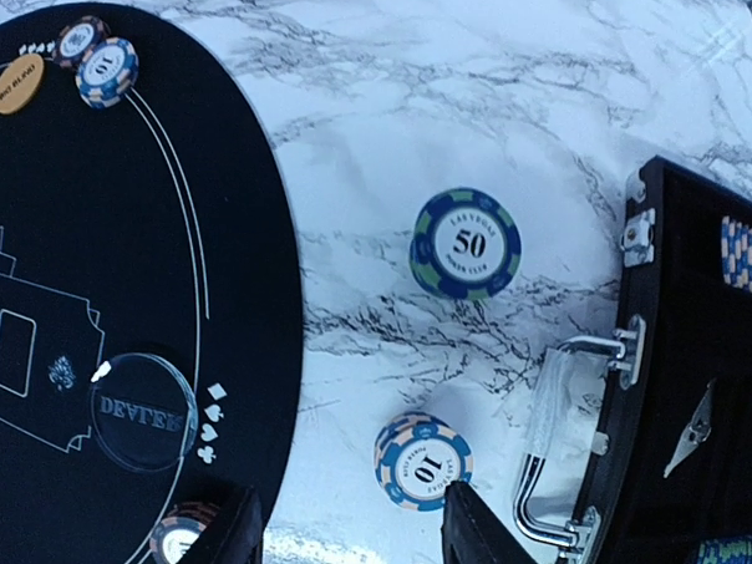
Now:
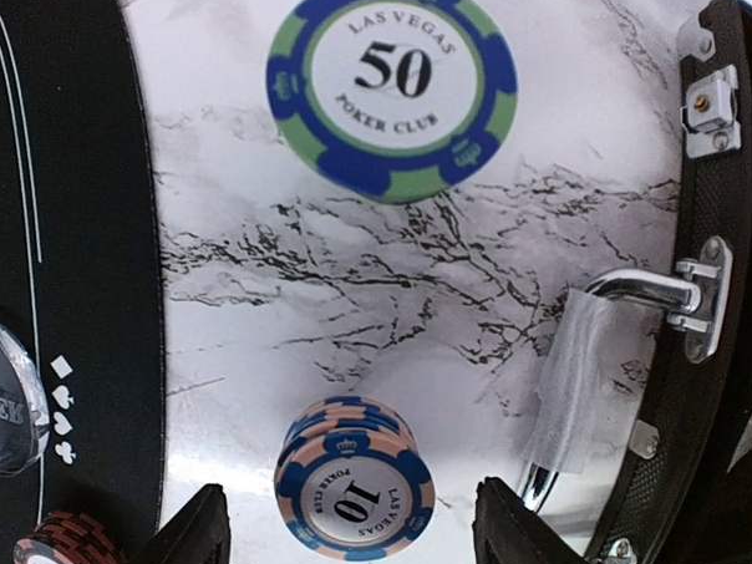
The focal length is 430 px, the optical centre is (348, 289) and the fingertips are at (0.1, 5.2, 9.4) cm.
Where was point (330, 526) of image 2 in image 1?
[411, 485]
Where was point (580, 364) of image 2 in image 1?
[554, 394]
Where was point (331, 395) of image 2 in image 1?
[407, 411]
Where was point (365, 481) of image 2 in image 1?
[434, 454]
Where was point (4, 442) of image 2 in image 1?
[153, 446]
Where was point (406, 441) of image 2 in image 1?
[456, 432]
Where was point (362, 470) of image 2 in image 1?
[433, 448]
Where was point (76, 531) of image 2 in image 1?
[209, 512]
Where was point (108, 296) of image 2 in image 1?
[263, 345]
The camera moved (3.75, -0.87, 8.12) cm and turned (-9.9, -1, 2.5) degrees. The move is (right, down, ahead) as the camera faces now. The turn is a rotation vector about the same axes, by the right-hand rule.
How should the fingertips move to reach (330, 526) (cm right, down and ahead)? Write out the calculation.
In image 1: (411, 485)
Lens distortion: large, but it mostly cancels out here
Corrected for the turn = (411, 485) rotated by (9.9, 1, -2.5) degrees = (421, 399)
Shift in y = 399 - 526 = -127 px
Pixels from centre = 399 - 289 = 110 px
Depth = (focal length * move down - pixels from centre * move ahead) / shift = (430 * (-0.87) - 110 * 8.12) / (-127) = (-374.1 - 893.2) / (-127) = -1267.3 / (-127) = 10.0 cm
Right of the camera ≈ -0.5 cm
Down from the camera ≈ 6.1 cm
Offset = (right, down, depth) - fingertips = (-0.5, 6.1, 10.0) - (0.1, 5.2, 9.4) = (-0.6, 0.9, 0.6) cm
Between the fingers? maybe
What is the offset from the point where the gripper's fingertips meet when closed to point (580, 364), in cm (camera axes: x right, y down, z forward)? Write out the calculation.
In image 1: (554, 394)
Lens distortion: too large to triangulate
Depth by eye ≈ 10.6 cm
Right of the camera ≈ 6.4 cm
Down from the camera ≈ 2.1 cm
Offset = (right, down, depth) - fingertips = (6.4, 2.1, 10.6) - (0.1, 5.2, 9.4) = (6.3, -3.1, 1.2) cm
Between the fingers? no
